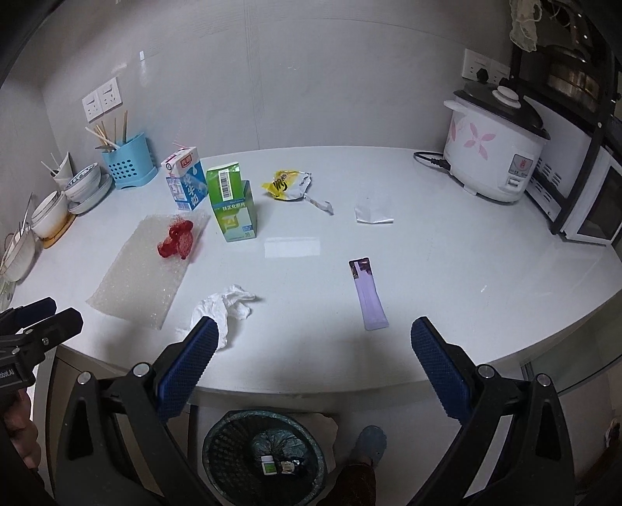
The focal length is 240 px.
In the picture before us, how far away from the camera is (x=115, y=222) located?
1.325 feet

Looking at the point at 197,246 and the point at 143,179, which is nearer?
the point at 197,246

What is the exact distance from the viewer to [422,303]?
269 mm

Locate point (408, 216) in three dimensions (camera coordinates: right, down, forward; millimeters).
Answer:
(152, -61, 376)

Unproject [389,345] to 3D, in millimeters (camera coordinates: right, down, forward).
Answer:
(78, 99, 237)

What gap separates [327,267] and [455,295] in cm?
17.6

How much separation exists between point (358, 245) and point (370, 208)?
89 millimetres

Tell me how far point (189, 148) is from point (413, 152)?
0.520 meters

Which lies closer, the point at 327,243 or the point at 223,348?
the point at 223,348

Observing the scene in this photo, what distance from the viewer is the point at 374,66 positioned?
0.402m

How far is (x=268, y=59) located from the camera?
0.388 meters

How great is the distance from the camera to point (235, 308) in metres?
0.262

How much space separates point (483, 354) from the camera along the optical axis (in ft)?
0.710

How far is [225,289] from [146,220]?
0.267 m

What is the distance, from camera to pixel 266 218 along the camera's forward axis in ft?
1.238

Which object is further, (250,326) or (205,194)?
(205,194)

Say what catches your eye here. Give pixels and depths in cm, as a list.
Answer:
- torn white packet (373, 212): 38.3 cm
- yellow wrapper (288, 185): 43.0 cm
- flat purple sachet (367, 294): 28.1 cm

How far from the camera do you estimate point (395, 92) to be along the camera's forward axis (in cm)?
44.6
